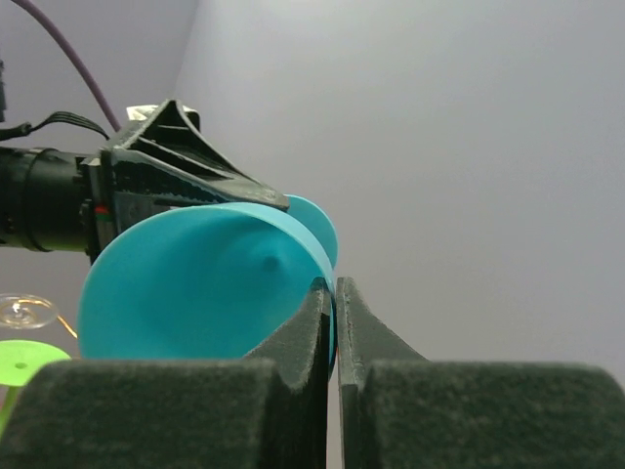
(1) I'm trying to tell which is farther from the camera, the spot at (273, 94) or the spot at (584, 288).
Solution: The spot at (273, 94).
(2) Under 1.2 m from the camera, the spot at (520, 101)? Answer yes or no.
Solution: Yes.
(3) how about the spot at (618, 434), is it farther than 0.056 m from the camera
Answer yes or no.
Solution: No.
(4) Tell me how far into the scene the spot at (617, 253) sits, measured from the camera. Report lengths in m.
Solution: About 0.558 m.
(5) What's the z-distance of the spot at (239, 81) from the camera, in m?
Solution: About 0.816 m.
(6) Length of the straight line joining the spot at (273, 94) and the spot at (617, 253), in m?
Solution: About 0.611 m.
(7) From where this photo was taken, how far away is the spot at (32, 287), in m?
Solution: About 0.781 m.
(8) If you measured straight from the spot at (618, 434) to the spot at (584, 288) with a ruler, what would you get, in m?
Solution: About 0.661 m.
